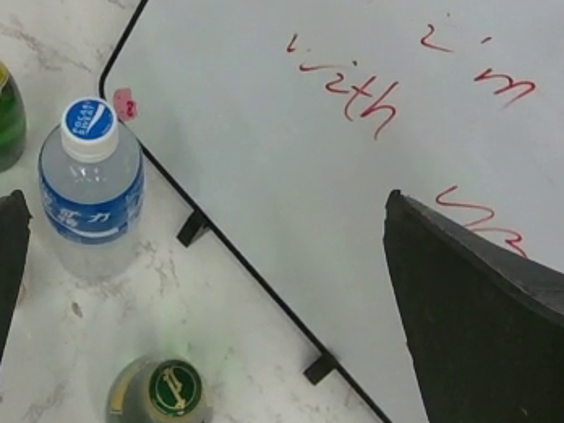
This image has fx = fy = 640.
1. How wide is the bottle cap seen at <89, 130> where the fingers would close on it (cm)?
2.9
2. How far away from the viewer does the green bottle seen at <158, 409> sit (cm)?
29.0
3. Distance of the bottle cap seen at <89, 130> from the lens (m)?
0.329
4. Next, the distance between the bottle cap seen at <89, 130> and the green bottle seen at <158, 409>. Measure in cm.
13.9
